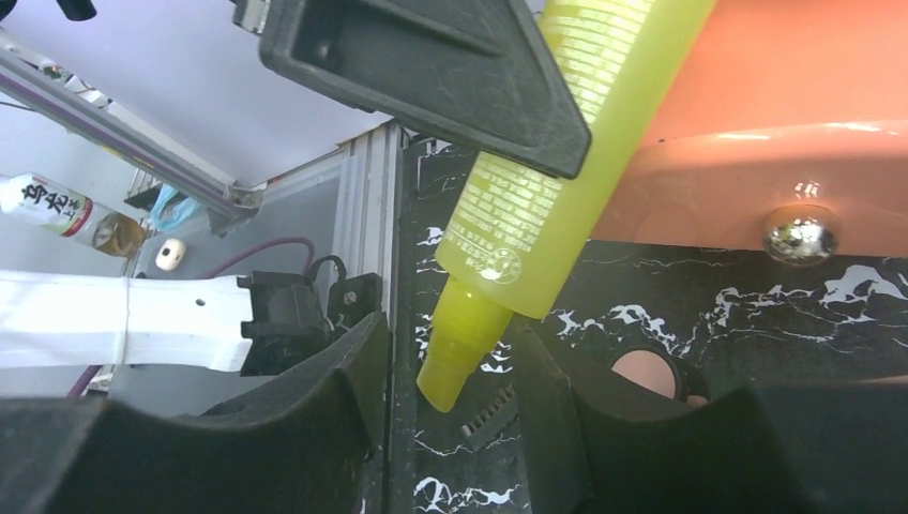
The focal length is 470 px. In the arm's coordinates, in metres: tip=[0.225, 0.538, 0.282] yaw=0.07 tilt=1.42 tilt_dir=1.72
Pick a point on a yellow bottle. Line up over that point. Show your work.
Yellow bottle: pixel (619, 42)
Going straight down, the gripper lands at: (449, 321)
Gap right in the picture ≈ 0.067 m
Gap up in the picture ≈ 0.046 m
Picture right, in the arm's axes = (cos(yaw), sin(yaw)) = (cos(0.07), sin(0.07)) = (0.998, 0.070)
Picture up, in the arm's axes = (-sin(yaw), cos(yaw)) = (-0.070, 0.998)
Move = gap right * picture right + gap up * picture up = 0.067 * (0.998, 0.070) + 0.046 * (-0.070, 0.998) = (0.064, 0.051) m
Target = tip + move = (0.225, 0.538) + (0.064, 0.051) = (0.289, 0.589) m
Length of the move = sqrt(0.064^2 + 0.051^2) = 0.082 m
Lined up already (within 0.02 m)? 0.082 >= 0.02, so no
